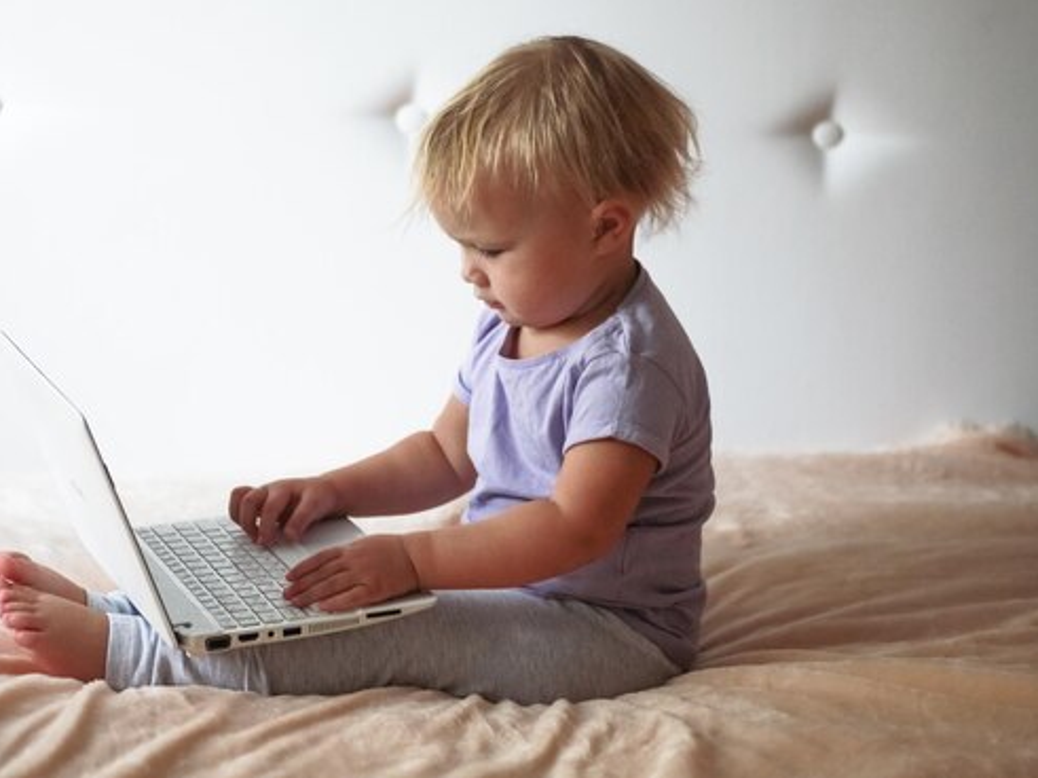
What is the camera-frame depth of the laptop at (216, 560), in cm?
123.8
